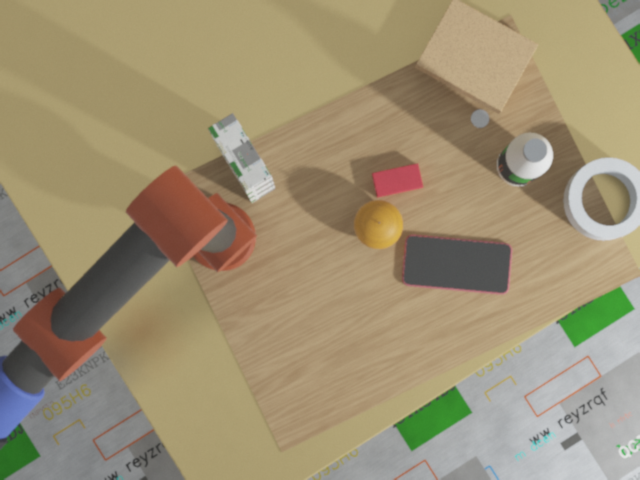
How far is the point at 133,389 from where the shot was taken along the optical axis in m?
2.193

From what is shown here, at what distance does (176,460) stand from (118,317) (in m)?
0.211

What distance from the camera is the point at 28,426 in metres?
2.915

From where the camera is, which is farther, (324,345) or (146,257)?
(324,345)

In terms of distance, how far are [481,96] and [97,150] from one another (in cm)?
53.4

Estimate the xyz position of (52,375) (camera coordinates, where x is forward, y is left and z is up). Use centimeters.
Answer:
(178.5, 29.9, -15.1)

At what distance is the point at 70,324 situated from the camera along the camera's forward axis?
5.673 feet

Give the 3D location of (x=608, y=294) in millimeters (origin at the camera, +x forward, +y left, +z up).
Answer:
(2931, -529, -100)

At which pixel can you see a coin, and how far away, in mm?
(480, 118), 2212 mm

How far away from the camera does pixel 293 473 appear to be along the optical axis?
7.176 feet

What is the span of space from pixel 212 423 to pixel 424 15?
636 millimetres

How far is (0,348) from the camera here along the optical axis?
2923 millimetres

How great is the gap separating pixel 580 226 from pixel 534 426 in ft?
2.742

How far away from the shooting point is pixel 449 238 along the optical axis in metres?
2.197

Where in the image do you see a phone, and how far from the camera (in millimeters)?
[457, 264], 2194 millimeters

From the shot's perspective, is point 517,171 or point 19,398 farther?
point 517,171

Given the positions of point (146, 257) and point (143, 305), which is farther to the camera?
point (143, 305)

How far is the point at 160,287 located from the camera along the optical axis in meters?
2.202

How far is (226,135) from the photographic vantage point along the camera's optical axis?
202.7cm
